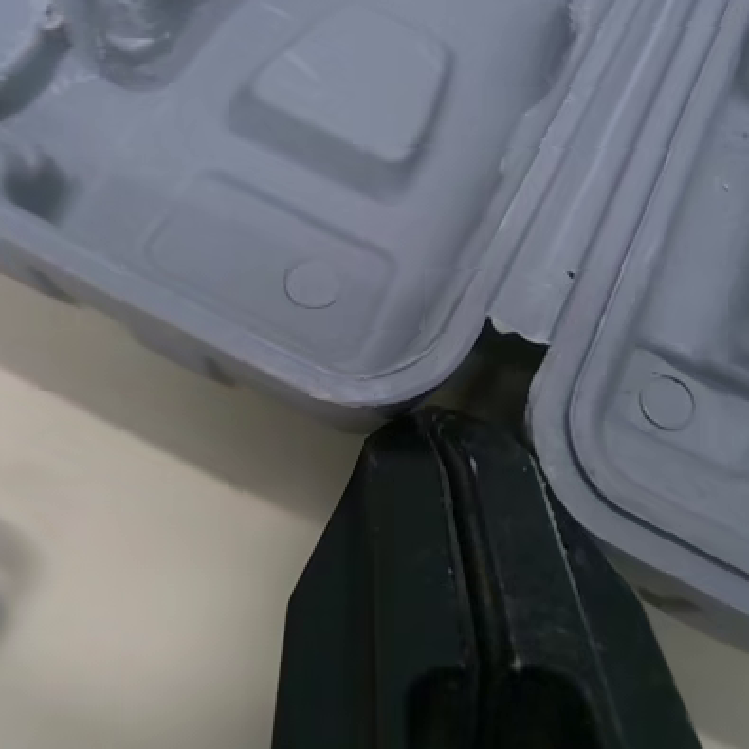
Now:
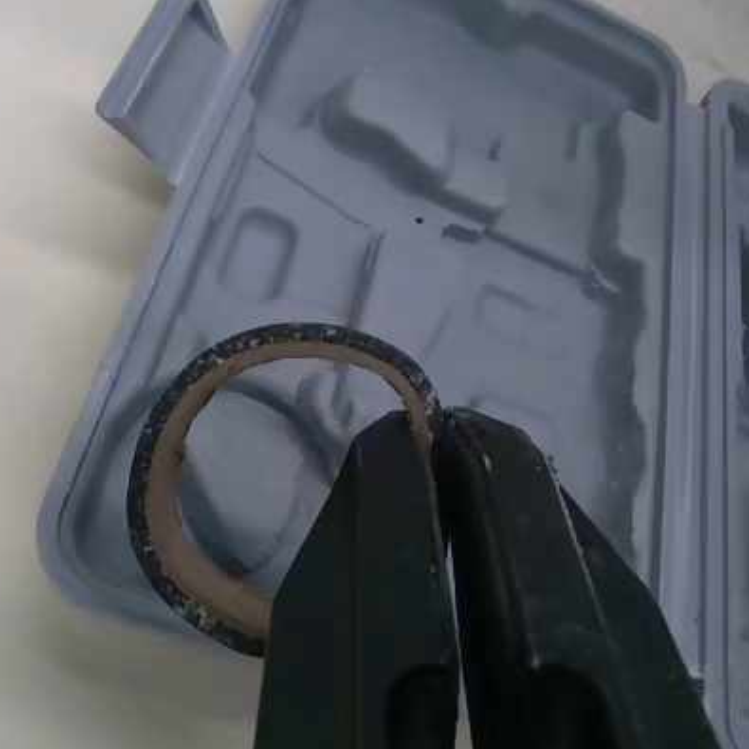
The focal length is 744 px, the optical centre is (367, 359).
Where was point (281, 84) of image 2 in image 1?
out of view
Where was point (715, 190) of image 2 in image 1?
out of view
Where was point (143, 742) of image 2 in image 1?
hidden
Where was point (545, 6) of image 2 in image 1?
out of view
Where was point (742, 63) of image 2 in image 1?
out of view
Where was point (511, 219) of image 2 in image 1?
out of view
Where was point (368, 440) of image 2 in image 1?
on the gripper
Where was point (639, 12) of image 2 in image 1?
out of view
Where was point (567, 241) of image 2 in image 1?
out of view
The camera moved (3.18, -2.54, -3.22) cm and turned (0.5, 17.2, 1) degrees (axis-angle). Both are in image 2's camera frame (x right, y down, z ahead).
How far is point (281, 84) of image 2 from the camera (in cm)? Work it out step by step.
In image 1: out of view, so can't triangulate
Depth by eye ≈ 18.4 cm
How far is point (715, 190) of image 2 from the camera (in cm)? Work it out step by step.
In image 1: out of view, so can't triangulate
Depth by eye ≈ 20.3 cm
